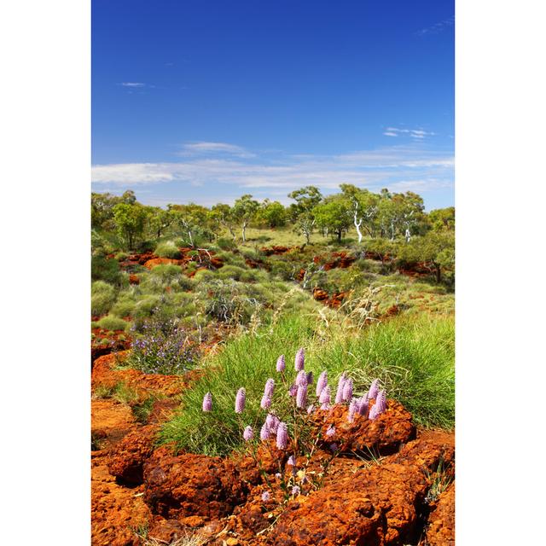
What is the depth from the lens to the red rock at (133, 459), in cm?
343.8
